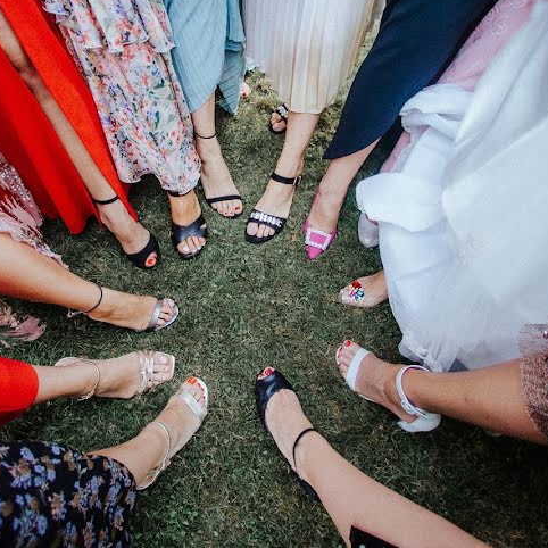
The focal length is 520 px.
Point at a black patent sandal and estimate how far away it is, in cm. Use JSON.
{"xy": [262, 407], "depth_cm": 91.2}
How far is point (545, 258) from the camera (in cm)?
68.7
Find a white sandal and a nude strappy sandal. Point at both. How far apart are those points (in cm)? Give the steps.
White sandal: at (143, 372), depth ≈ 93.6 cm
Nude strappy sandal: at (168, 436), depth ≈ 87.8 cm
Gap across the image ≈ 10.3 cm
Depth gap = 93.6 - 87.8 = 5.8 cm
Total distance = √(gap across the image² + depth gap²) = √(10.3² + 5.8²) = 11.8 cm
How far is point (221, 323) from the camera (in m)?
1.00
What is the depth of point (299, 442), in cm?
86.6
